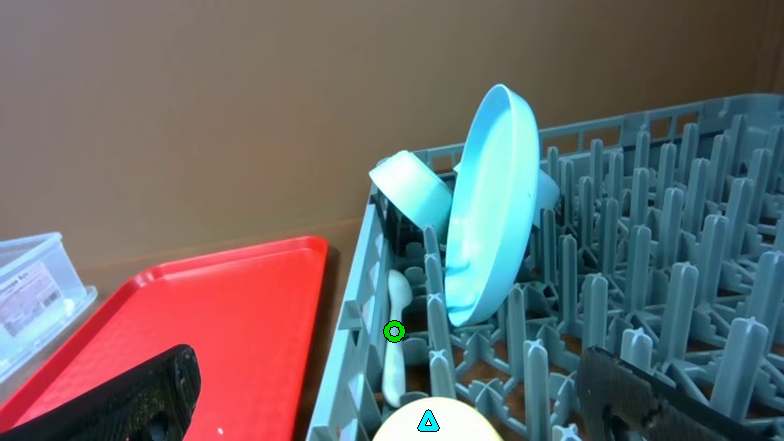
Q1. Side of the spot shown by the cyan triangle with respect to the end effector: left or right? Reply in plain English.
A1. That's right.

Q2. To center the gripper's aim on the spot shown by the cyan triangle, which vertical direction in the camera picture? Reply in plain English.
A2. Shift down.

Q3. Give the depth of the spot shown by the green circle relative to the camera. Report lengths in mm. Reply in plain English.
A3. Approximately 330 millimeters.

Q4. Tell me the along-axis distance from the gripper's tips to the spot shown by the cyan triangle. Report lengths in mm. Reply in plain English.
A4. 62 millimeters in the pointing direction.

